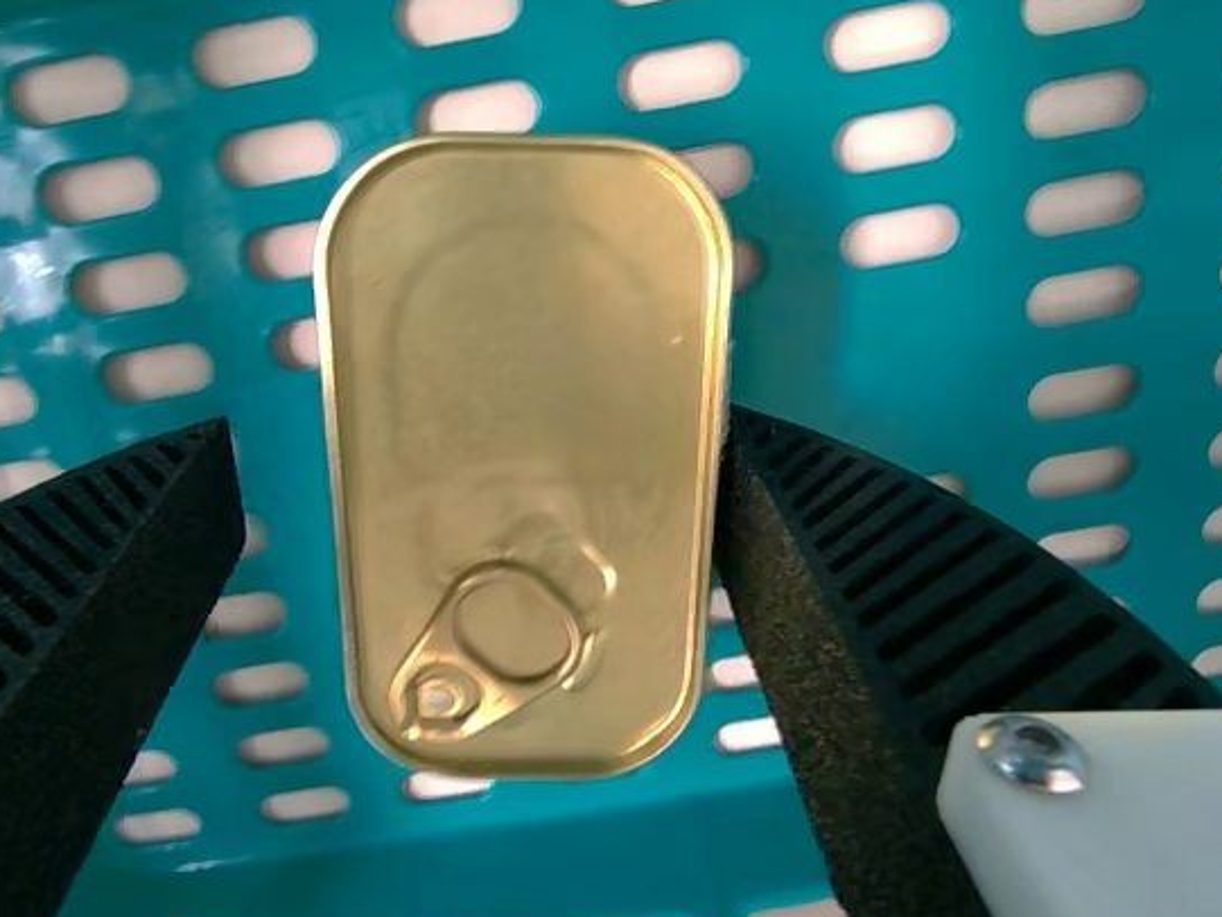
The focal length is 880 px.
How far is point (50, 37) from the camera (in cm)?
15.7
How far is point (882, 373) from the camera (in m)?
0.178
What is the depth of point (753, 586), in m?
0.117
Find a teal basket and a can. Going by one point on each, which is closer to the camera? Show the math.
Teal basket: at (965, 116), depth ~ 16.2 cm
Can: at (522, 292), depth ~ 12.0 cm
Depths: 12.0 < 16.2
Closer to the camera: can
